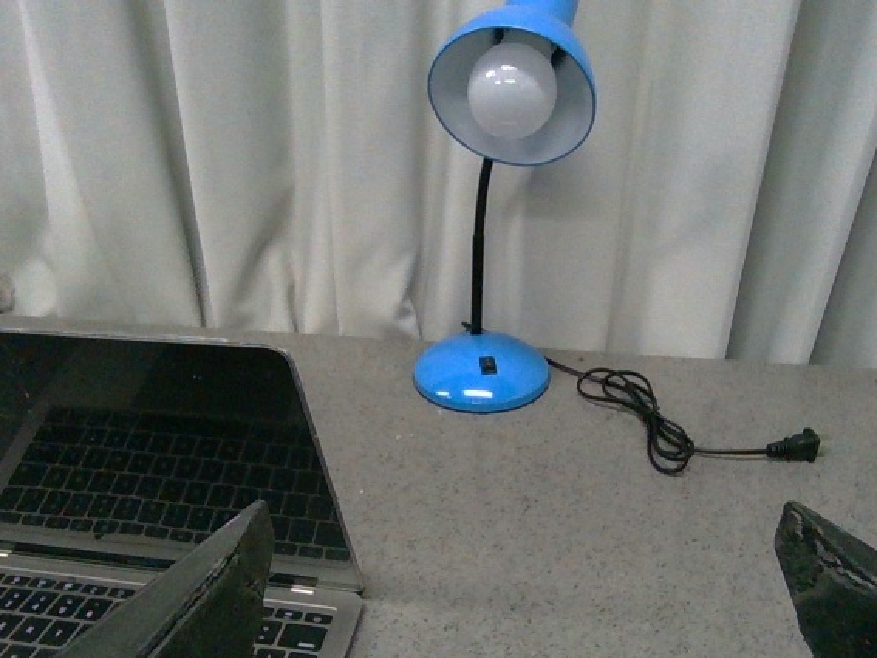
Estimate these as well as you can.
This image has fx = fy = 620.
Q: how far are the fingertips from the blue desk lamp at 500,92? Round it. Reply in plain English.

The fingertips are 14 in from the blue desk lamp at 500,92.

